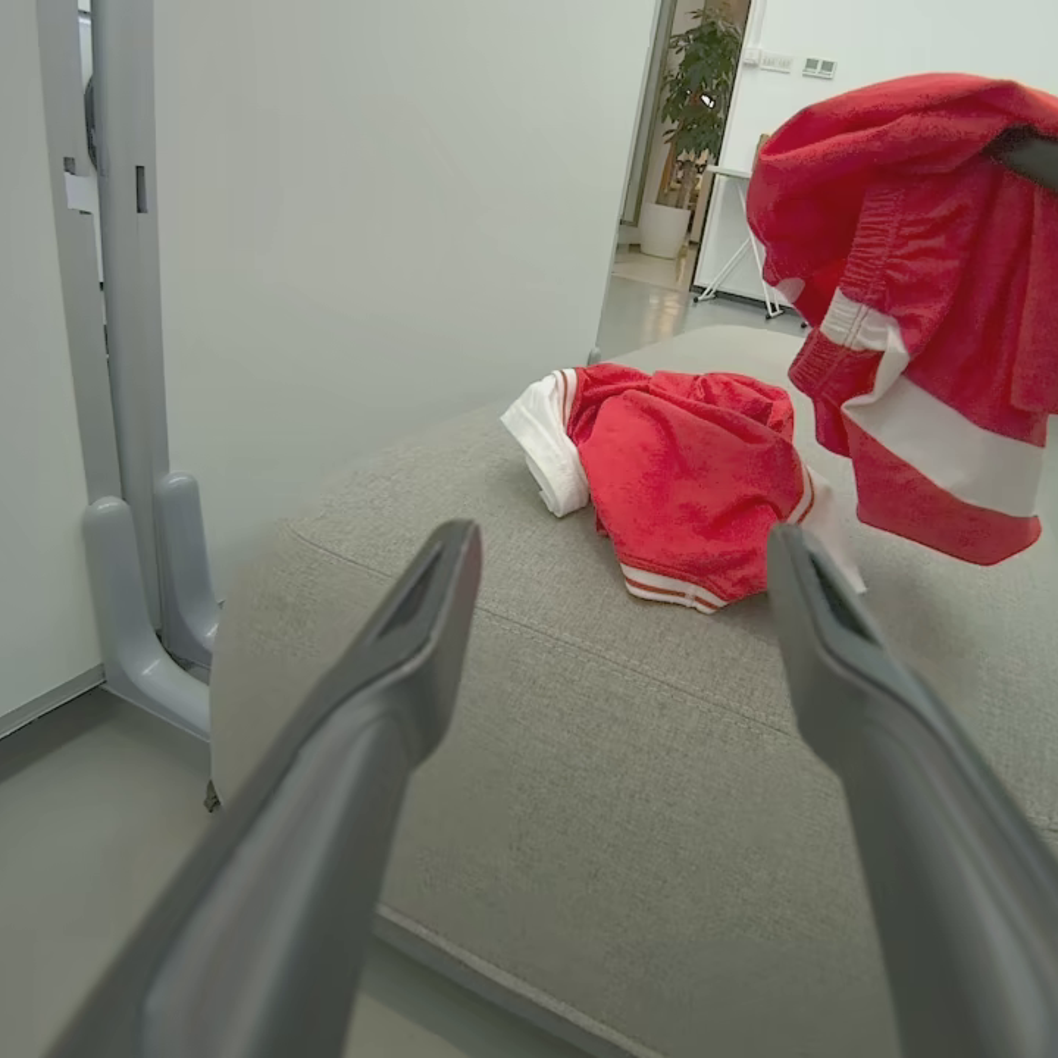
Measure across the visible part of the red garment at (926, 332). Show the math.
Physical span ≈ 20.3 cm
Edges: (925, 543), (929, 75)
Span in pixels = sqrt((929 - 925)^2 + (543 - 75)^2) = 468 px
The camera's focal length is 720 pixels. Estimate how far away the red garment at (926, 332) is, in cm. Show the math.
Distance = focal length * physical span / span in pixels = 720 * 20.3 / 468 = 31.2 cm
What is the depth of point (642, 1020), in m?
0.38
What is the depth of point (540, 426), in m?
0.44
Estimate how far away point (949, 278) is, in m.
0.30
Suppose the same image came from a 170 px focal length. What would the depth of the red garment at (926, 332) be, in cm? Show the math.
Distance = focal length * physical span / span in pixels = 170 * 20.3 / 468 = 7.4 cm
